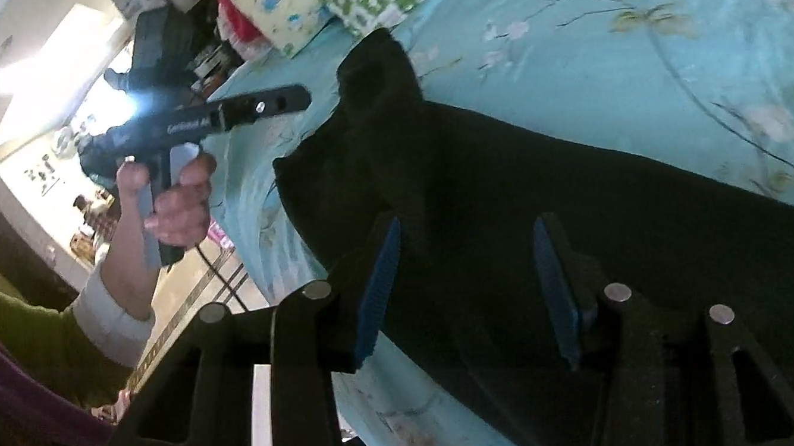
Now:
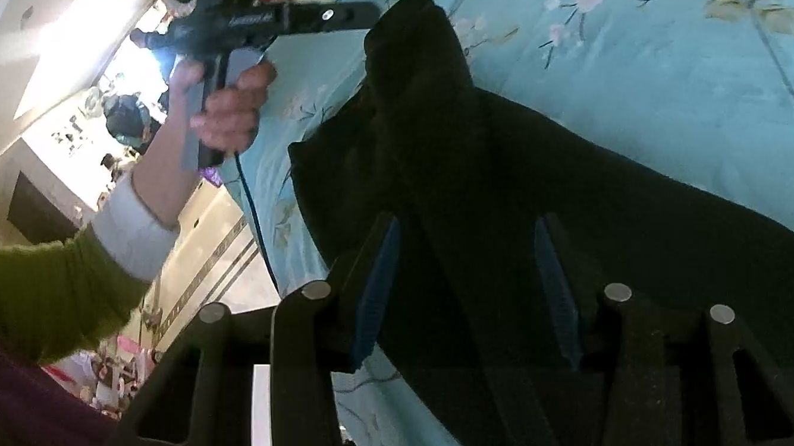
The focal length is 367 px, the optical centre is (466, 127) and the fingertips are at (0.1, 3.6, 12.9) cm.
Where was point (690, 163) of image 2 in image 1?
[593, 137]
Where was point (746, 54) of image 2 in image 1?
[638, 55]
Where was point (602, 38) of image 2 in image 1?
[526, 57]
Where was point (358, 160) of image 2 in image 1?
[334, 168]
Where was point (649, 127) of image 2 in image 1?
[560, 116]
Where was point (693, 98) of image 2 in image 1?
[594, 91]
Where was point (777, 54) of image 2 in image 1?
[663, 51]
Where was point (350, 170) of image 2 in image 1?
[327, 176]
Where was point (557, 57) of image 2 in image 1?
[491, 75]
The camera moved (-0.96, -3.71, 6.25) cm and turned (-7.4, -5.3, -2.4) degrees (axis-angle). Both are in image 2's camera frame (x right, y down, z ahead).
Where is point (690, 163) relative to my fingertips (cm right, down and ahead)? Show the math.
Match in image 1: (593, 137)
Lens distortion: too large to triangulate
Estimated depth ≈ 15.7 cm
Right of the camera ≈ 11.1 cm
Down from the camera ≈ 1.8 cm
Offset = (right, down, depth) - fingertips = (11.1, 1.8, 15.7) - (0.1, 3.6, 12.9) = (11.0, -1.8, 2.8) cm
Between the fingers? no
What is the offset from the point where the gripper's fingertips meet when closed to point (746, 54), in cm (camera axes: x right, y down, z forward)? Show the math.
Match in image 1: (638, 55)
Lens distortion: too large to triangulate
Estimated depth ≈ 16.6 cm
Right of the camera ≈ 16.5 cm
Down from the camera ≈ -4.3 cm
Offset = (right, down, depth) - fingertips = (16.5, -4.3, 16.6) - (0.1, 3.6, 12.9) = (16.4, -7.9, 3.7) cm
Between the fingers? no
